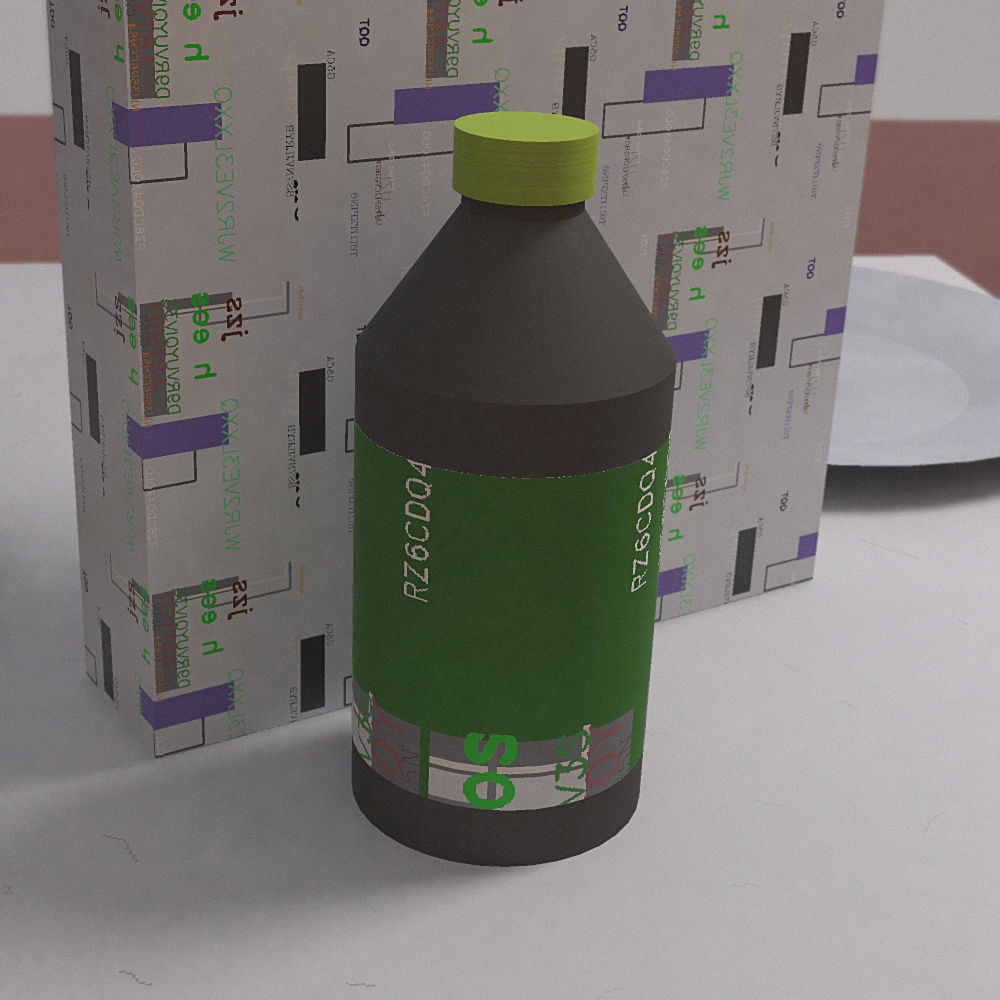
The spot at pixel (x=802, y=159) vs the spot at pixel (x=413, y=124), which is nearer the lens? Return JSON.
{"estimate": "spot at pixel (x=413, y=124)"}
How much distance separates the camera from the bottle at (x=508, y=516), in m? Return JSON.
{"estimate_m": 0.359}
What's the range from the camera to the spot at pixel (x=233, y=144), in m? Return JSON.
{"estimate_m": 0.380}
From the camera, how far is the spot at pixel (x=583, y=848), in m? Return JSON.
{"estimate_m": 0.399}
dist the spot at pixel (x=583, y=848) to the bottle at (x=508, y=516), in m? Return JSON.
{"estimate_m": 0.087}
Find the distance between the spot at pixel (x=458, y=210) and the camera. [m] Return JSON.
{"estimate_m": 0.367}
In the actual world, the spot at pixel (x=135, y=560) is how far from the spot at pixel (x=413, y=124), in m? Return JSON.
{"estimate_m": 0.120}
